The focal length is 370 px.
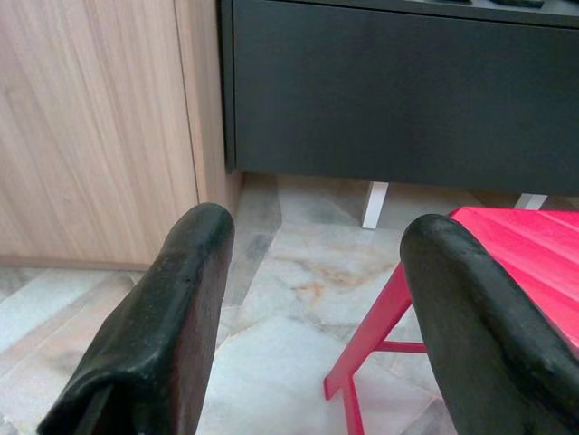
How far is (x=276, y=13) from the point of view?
591mm

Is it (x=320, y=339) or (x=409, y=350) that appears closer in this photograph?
(x=409, y=350)

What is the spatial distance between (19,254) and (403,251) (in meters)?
0.846

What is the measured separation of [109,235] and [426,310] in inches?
27.79

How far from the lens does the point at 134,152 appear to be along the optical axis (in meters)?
0.569

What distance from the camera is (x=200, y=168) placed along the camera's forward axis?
0.581 metres

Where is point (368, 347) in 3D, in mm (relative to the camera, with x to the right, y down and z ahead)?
(102, 178, 495)

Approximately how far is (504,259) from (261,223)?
0.734 m

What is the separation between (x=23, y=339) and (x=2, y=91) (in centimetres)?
46.0

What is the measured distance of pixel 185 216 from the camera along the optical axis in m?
0.099

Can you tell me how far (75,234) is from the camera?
688 millimetres

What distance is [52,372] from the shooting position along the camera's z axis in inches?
25.68

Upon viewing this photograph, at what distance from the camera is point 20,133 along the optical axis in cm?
54.9

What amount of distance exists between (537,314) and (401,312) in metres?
0.372

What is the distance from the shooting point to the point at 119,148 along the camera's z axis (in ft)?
1.850

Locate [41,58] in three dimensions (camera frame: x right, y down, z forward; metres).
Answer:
(-0.327, -0.203, 0.476)

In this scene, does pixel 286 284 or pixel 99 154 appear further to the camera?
pixel 286 284

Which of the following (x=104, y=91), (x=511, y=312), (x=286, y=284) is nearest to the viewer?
(x=511, y=312)

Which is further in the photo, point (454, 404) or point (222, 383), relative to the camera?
point (222, 383)

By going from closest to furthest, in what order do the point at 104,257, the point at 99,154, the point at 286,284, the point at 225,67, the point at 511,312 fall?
1. the point at 511,312
2. the point at 99,154
3. the point at 225,67
4. the point at 104,257
5. the point at 286,284

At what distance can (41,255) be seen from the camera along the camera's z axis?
0.727 m

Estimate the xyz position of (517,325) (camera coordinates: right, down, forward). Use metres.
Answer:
(0.037, 0.018, 0.060)

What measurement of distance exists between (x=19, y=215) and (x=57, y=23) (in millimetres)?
375
